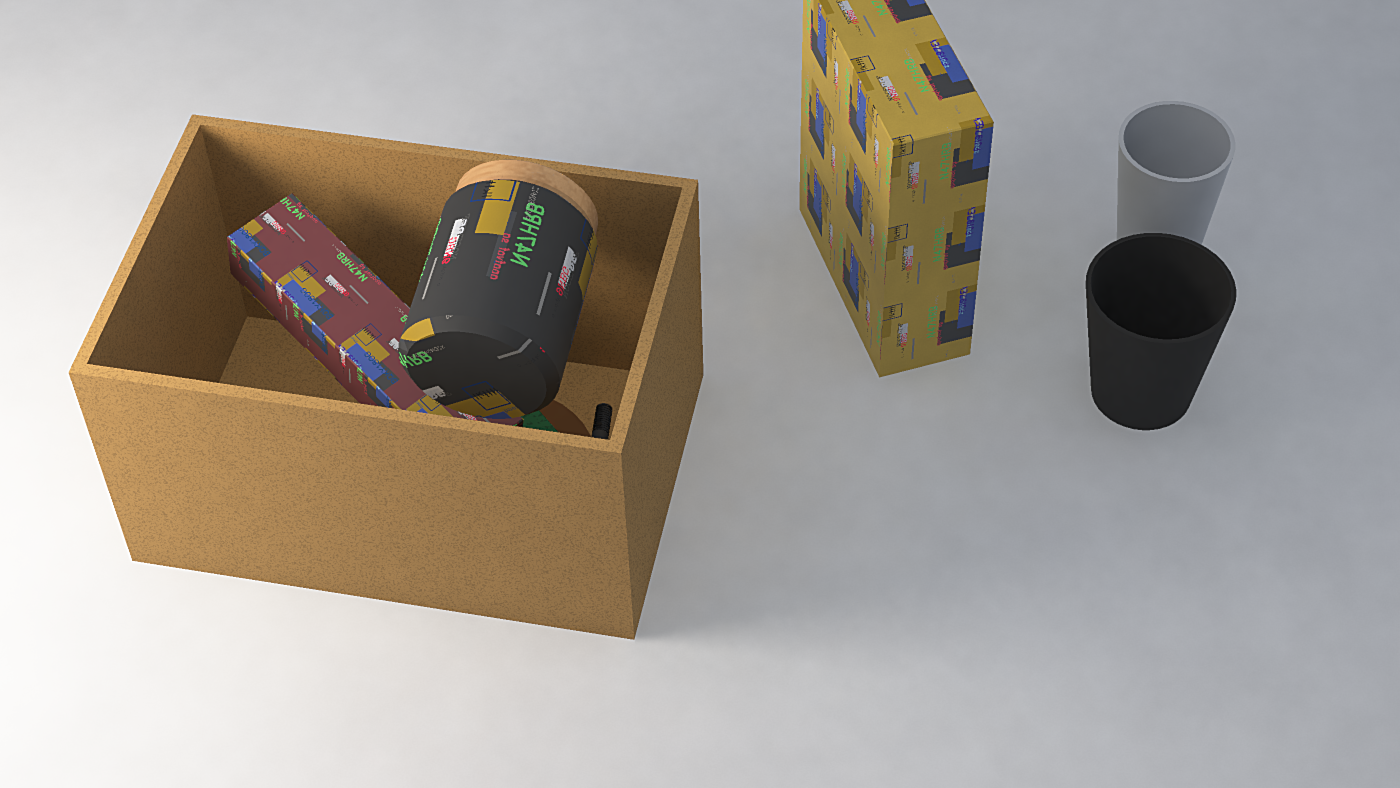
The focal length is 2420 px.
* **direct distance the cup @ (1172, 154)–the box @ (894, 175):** 0.8ft
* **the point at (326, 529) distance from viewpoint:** 4.4ft
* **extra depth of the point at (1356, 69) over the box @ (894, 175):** 1.0ft
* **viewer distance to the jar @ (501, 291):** 4.2ft
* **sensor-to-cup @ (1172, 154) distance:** 5.0ft
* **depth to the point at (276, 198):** 4.7ft
